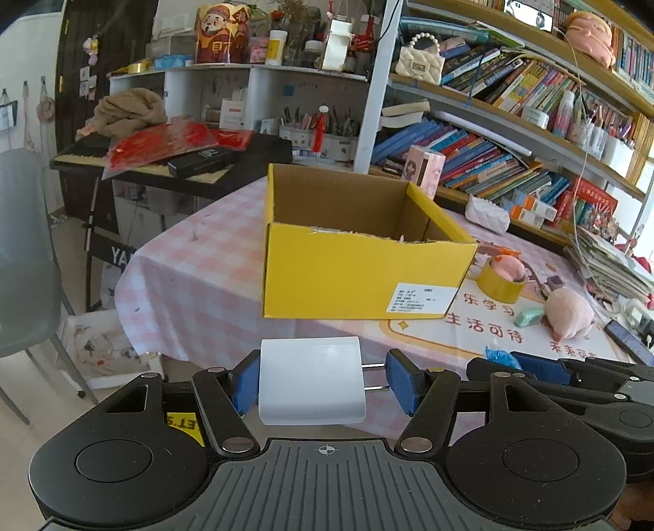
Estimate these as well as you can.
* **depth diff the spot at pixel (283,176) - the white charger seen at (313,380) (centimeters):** 31.0
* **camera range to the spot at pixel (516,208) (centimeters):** 73.6
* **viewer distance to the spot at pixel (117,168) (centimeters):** 63.2
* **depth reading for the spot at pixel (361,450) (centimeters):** 5.9
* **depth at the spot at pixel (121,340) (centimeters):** 97.6
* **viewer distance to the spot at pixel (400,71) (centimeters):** 63.0
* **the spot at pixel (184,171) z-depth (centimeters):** 60.3
